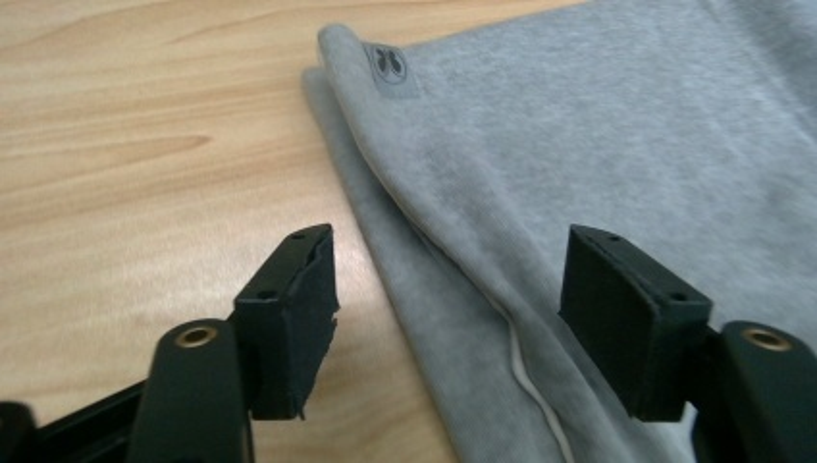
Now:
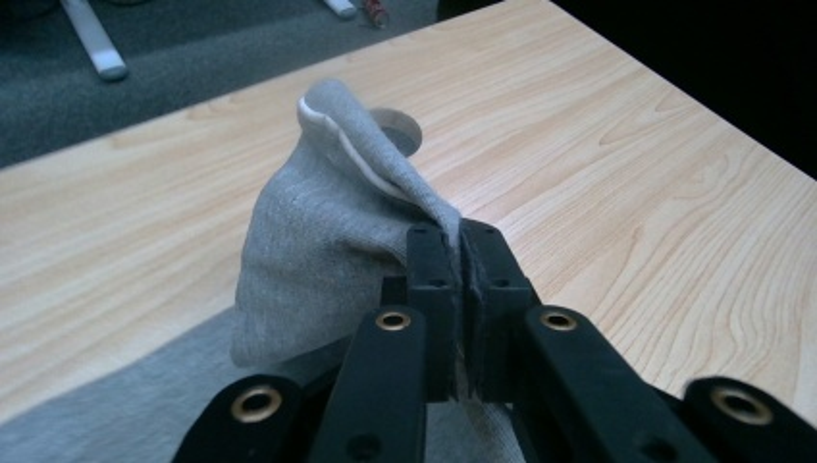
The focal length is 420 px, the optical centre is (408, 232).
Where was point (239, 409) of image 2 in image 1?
on the gripper
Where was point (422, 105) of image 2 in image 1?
out of view
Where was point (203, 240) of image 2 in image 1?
out of view
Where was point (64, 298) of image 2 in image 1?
out of view
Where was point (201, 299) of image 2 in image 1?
out of view
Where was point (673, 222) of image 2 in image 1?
out of view
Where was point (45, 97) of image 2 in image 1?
out of view
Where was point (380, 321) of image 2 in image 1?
on the gripper
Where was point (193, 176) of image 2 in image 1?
out of view
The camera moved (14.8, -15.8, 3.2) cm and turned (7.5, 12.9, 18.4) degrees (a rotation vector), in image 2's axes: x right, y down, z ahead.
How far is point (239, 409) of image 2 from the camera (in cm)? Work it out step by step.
Match in image 1: it moves with the camera, so can't triangulate
Depth ≈ 5.7 cm
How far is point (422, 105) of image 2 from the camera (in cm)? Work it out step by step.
Match in image 1: out of view, so can't triangulate
Depth ≈ 30.2 cm
